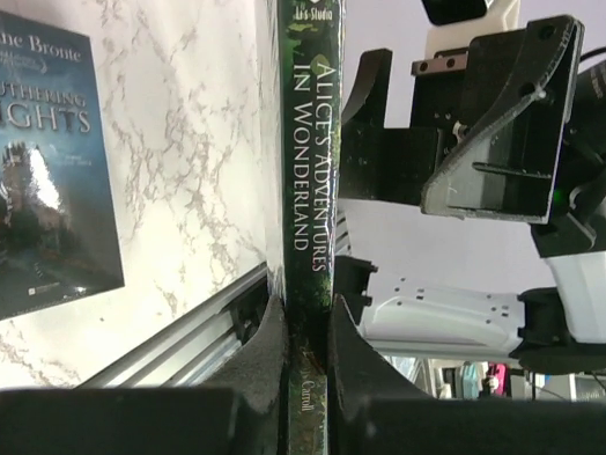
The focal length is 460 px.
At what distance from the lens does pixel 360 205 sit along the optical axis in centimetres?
89.9

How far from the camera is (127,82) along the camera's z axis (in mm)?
452

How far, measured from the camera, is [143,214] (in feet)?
1.510

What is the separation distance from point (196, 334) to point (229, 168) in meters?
0.213

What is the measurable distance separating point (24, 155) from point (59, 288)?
102mm

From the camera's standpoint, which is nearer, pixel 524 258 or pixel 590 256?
pixel 590 256

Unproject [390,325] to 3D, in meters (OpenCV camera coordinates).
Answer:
(0.115, 0.129, 0.589)

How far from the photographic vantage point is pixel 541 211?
22.5 centimetres

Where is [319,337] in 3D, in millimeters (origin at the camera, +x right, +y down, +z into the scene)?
(4, 25, 104)

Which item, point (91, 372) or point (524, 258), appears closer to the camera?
point (91, 372)

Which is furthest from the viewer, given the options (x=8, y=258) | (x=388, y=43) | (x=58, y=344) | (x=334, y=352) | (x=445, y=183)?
(x=388, y=43)

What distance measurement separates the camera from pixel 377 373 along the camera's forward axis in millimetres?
83

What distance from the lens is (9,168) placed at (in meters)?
0.326

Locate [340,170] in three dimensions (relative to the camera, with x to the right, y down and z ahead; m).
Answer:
(0.024, -0.035, 0.284)

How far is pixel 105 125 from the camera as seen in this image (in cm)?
42.6

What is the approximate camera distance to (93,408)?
34 mm

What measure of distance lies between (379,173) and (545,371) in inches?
15.10

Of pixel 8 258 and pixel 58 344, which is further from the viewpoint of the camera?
pixel 58 344

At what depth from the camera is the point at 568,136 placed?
29.2 cm

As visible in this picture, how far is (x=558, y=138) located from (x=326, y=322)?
17.1 centimetres

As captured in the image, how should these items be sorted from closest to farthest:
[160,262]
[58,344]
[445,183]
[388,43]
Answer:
[445,183]
[58,344]
[160,262]
[388,43]

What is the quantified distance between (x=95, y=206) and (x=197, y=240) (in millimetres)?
154

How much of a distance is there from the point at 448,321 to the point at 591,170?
0.285 meters
